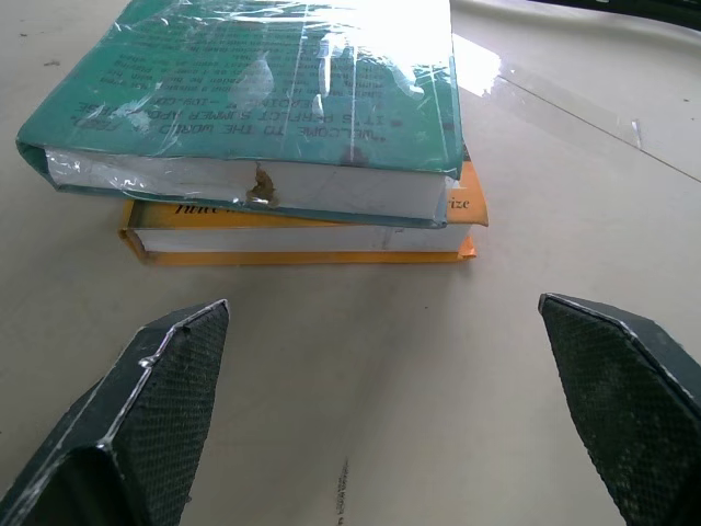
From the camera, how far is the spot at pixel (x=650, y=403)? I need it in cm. 6.5cm
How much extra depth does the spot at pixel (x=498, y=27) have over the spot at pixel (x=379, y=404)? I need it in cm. 16.9cm
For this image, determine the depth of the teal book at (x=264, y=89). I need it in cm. 16.0cm
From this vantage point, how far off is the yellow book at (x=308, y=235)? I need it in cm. 17.1cm
